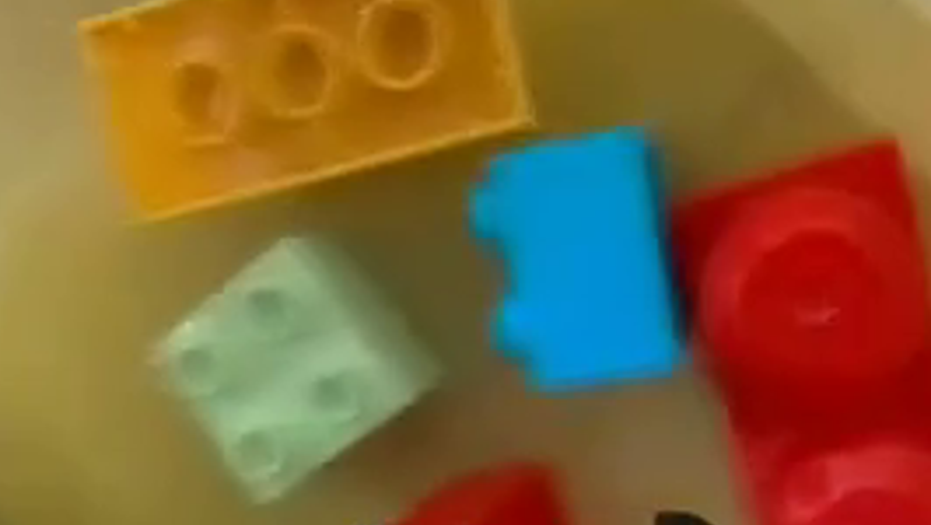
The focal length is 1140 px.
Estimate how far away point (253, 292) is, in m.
0.175
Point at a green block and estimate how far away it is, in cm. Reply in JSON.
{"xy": [295, 362], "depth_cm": 17.5}
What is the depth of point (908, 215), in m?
0.143
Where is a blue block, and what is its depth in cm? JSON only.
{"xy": [568, 211], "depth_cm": 15.0}
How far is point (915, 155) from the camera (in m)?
0.163
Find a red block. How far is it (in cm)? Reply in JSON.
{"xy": [799, 260], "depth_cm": 14.1}
